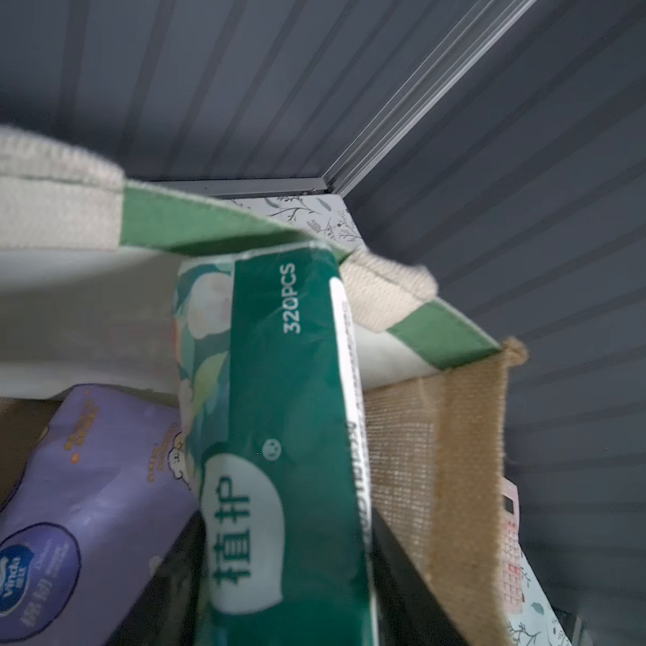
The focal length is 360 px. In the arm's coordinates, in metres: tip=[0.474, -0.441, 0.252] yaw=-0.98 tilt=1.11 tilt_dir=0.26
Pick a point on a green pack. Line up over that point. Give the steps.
Green pack: at (270, 393)
Going straight down, the gripper lands at: (283, 527)
Gap right in the image ≈ -0.016 m
Gap up in the image ≈ 0.025 m
Image right, in the arm's axes = (cos(yaw), sin(yaw)) = (cos(-0.98), sin(-0.98)) = (0.557, -0.830)
Image up, in the arm's axes = (-sin(yaw), cos(yaw)) = (0.830, 0.557)
Move = gap right * image right + gap up * image up = -0.016 * (0.557, -0.830) + 0.025 * (0.830, 0.557) = (0.012, 0.027) m
New position = tip + move = (0.474, -0.441) + (0.012, 0.027) = (0.486, -0.414) m
Length of the move = sqrt(0.012^2 + 0.027^2) = 0.030 m
Lined up already (within 0.02 m)? 0.030 >= 0.02, so no
